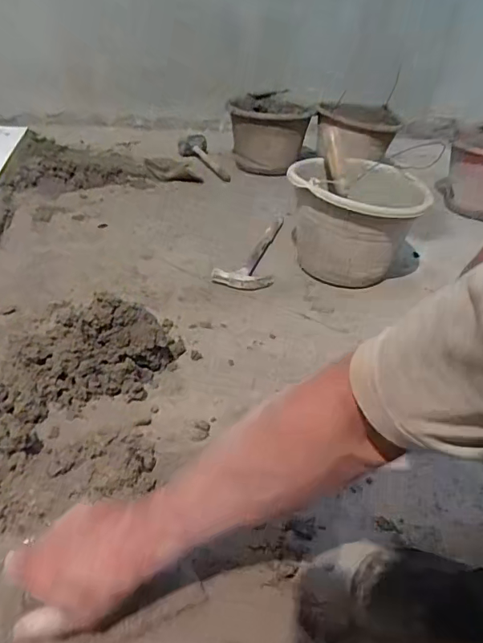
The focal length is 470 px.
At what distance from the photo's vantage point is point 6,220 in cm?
112.6

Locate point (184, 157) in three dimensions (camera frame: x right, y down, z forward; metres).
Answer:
(-0.195, -0.566, 1.635)

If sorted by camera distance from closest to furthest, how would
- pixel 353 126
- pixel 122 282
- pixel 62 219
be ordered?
1. pixel 122 282
2. pixel 62 219
3. pixel 353 126

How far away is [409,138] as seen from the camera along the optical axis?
201.9 centimetres

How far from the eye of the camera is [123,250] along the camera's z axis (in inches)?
42.75

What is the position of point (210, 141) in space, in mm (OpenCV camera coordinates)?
(-132, -768, 2023)

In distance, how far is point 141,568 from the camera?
35.1 centimetres

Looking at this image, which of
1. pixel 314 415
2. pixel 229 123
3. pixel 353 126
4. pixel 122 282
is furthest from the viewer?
pixel 229 123

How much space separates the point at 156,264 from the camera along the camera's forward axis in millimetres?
1011

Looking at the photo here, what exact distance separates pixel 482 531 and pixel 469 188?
1.009 metres

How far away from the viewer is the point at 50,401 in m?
0.669

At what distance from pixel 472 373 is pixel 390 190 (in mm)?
870

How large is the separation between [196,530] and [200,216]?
3.159 ft

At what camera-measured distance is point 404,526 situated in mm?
570

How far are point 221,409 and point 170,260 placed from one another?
440mm

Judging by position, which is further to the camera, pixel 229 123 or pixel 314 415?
pixel 229 123

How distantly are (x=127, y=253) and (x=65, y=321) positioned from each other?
297 millimetres

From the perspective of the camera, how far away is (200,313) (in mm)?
877

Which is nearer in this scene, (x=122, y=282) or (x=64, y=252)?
(x=122, y=282)

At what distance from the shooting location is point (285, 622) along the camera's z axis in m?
0.431

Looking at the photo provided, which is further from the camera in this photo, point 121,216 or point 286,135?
point 286,135

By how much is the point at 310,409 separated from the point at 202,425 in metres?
0.370

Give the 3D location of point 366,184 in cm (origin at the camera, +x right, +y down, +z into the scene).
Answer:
(26.2, -28.7, 99.5)
